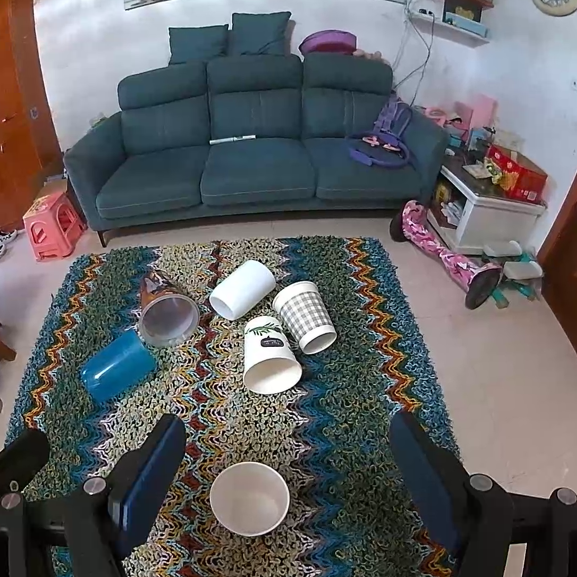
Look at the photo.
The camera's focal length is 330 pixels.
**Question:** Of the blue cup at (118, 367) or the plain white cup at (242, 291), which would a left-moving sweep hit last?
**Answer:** The blue cup.

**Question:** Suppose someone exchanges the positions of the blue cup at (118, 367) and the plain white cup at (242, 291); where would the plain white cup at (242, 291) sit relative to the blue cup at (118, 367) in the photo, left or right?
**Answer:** Left.

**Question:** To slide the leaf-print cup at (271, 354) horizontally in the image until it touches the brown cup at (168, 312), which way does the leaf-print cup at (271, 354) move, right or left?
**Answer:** Left.

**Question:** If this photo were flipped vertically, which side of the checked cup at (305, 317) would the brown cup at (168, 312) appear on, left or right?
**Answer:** Left.

